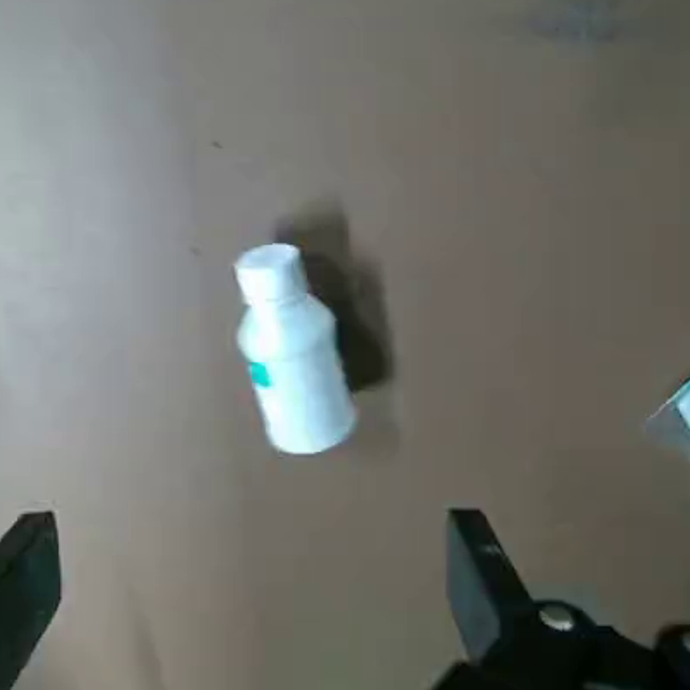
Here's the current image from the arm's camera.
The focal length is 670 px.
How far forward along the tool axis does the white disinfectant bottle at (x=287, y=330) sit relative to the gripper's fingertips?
16.5 cm.
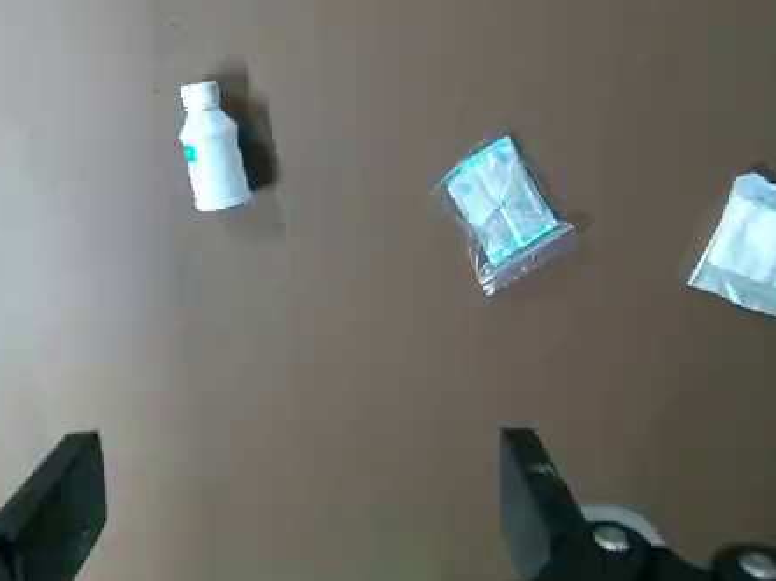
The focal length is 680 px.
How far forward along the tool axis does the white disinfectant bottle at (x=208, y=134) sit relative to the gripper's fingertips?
38.1 cm.
